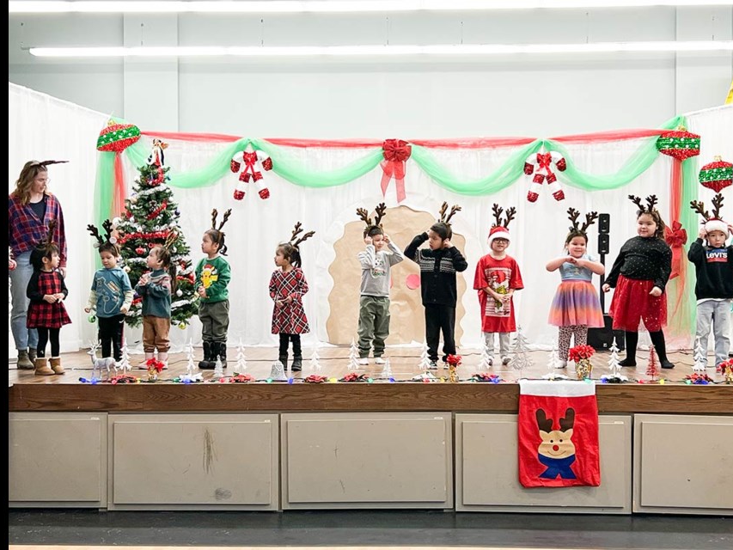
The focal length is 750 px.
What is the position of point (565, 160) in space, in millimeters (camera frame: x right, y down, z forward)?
(1948, -1121, 7280)

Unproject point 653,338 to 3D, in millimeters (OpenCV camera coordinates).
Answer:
(2068, 455, 5360)

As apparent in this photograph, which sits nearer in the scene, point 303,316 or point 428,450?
point 428,450

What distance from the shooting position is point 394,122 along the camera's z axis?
28.9ft

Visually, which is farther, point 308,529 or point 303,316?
point 303,316

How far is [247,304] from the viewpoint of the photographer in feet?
25.1

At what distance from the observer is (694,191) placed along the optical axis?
712cm

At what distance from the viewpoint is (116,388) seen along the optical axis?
445 cm

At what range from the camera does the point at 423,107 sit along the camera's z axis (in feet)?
28.9

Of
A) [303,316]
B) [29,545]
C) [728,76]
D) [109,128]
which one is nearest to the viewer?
[29,545]

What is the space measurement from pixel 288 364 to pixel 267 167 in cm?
249

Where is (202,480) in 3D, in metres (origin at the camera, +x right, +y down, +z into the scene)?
(-0.95, 1.20, 4.35)

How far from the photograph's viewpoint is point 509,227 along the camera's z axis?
7.50 m

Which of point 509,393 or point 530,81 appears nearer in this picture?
point 509,393

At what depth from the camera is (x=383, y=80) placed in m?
8.82

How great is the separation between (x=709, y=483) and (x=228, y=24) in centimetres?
723

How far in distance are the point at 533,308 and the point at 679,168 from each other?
1.95 metres

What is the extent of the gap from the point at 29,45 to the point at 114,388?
641 centimetres

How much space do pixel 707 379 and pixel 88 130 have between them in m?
5.94

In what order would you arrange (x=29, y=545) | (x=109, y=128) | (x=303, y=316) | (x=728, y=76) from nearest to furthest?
(x=29, y=545)
(x=303, y=316)
(x=109, y=128)
(x=728, y=76)

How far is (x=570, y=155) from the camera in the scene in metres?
7.42

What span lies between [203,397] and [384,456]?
1.12 meters

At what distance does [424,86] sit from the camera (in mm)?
8798
